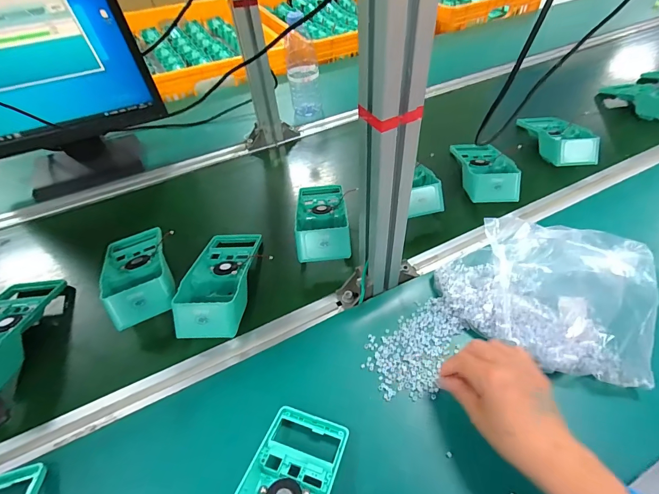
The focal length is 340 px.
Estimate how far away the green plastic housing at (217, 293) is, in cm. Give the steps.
Edge pixels: (226, 235), (200, 338)
Physical size ≈ 15.2 cm
Size in the image = sqrt((226 - 200)^2 + (338 - 235)^2) = 106 px
Depth = focal length * physical size / size in the image = 340 * 15.2 / 106 = 48.8 cm
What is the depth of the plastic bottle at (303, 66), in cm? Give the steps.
Edge pixels: (297, 11), (307, 121)
Physical size ≈ 24.9 cm
Size in the image = sqrt((307 - 297)^2 + (121 - 11)^2) = 110 px
Depth = focal length * physical size / size in the image = 340 * 24.9 / 110 = 77.0 cm
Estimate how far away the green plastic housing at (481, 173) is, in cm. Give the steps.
Edge pixels: (450, 146), (518, 201)
Physical size ≈ 15.7 cm
Size in the image = sqrt((518 - 450)^2 + (201 - 146)^2) = 87 px
Depth = focal length * physical size / size in the image = 340 * 15.7 / 87 = 61.4 cm
